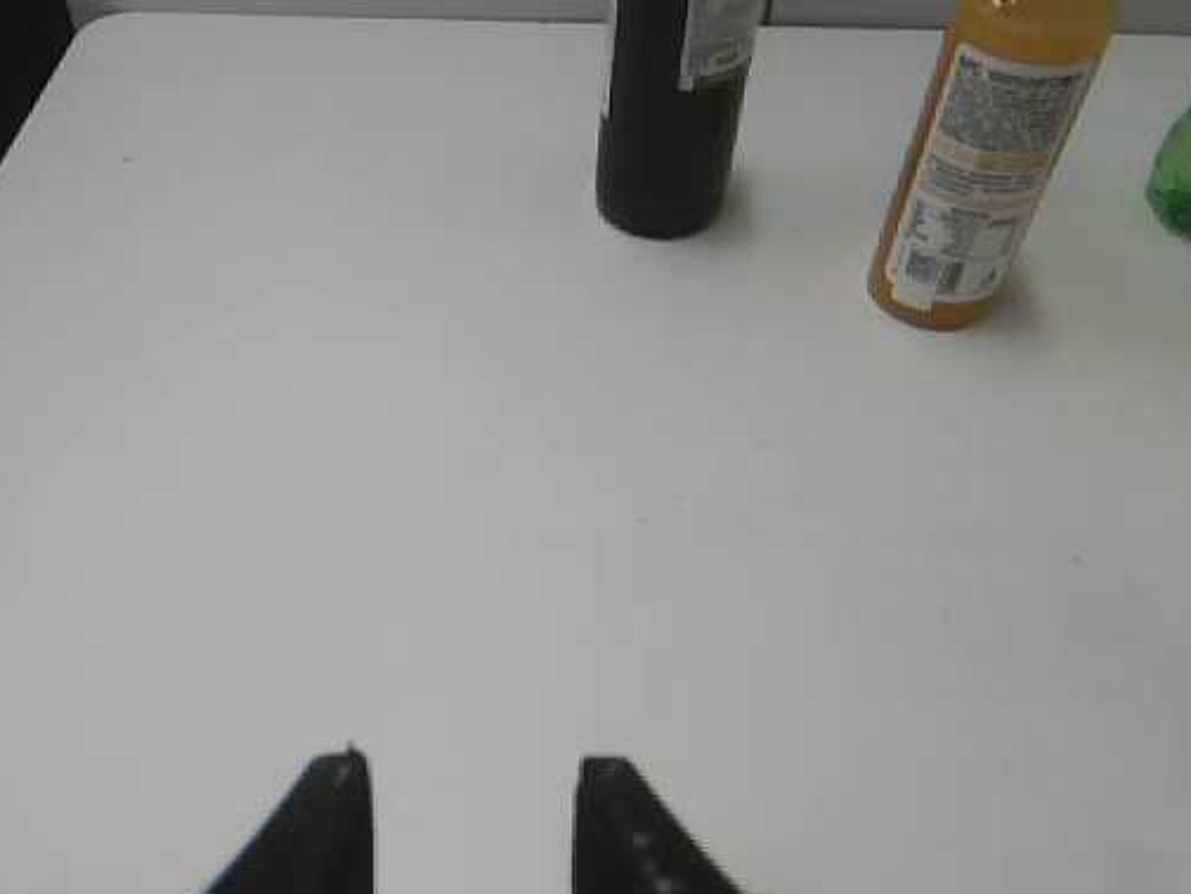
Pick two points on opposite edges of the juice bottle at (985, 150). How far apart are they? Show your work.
Real size ≈ 5.0 cm
Edges: (919, 123), (1050, 177)
Size in pixels = sqrt((1050 - 919)^2 + (177 - 123)^2) = 142 px
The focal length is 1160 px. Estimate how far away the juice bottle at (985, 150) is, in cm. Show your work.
Distance from the camera = focal length * real size / size in pixels = 1160 * 5.0 / 142 = 40.8 cm
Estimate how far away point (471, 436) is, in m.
0.45
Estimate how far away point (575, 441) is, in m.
0.44
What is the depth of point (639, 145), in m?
0.49
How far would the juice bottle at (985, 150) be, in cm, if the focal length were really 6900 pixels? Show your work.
Distance from the camera = focal length * real size / size in pixels = 6900 * 5.0 / 142 = 243.0 cm
